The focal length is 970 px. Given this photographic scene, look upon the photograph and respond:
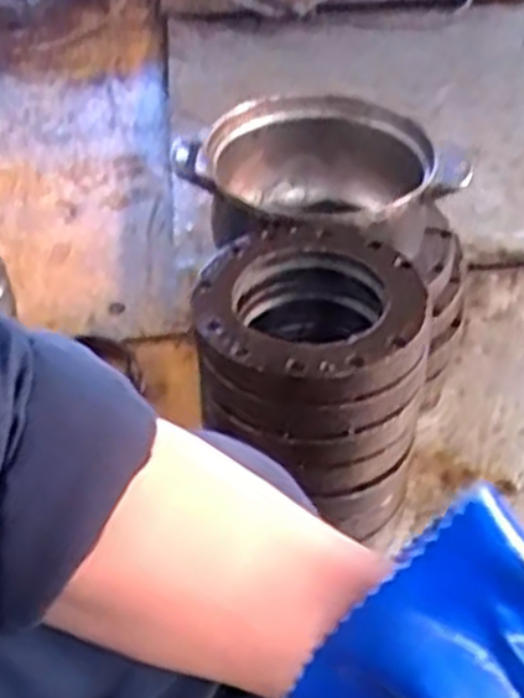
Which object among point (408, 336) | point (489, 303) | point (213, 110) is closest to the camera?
point (408, 336)

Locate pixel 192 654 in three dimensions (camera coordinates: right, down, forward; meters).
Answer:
(-0.026, 0.112, 0.350)

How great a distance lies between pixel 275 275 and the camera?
0.889 m

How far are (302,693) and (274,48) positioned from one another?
1.721 meters

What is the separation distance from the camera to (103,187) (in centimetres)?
155.3

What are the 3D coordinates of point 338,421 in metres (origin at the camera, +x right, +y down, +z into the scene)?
(0.064, 0.060, 0.800)

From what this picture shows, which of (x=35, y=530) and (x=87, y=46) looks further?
(x=87, y=46)

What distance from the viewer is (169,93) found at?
5.609 ft

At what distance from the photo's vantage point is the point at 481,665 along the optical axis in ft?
1.011

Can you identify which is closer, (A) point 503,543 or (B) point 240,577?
(A) point 503,543

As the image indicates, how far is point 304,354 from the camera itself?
76.4 centimetres

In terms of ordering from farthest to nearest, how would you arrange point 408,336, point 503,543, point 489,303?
point 489,303, point 408,336, point 503,543

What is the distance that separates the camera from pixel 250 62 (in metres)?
1.899

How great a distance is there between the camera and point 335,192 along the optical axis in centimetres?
111.3

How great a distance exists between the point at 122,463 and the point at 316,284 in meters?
0.560

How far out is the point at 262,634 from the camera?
0.342 m

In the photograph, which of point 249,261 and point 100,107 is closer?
point 249,261

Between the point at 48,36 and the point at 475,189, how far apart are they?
3.161ft

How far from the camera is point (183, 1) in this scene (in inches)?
78.69

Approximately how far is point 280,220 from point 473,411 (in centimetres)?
34.0

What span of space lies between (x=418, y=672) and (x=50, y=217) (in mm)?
1304

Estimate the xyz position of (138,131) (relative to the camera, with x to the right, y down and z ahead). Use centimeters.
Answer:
(-20.7, -36.2, 166.3)

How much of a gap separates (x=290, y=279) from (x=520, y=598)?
603mm
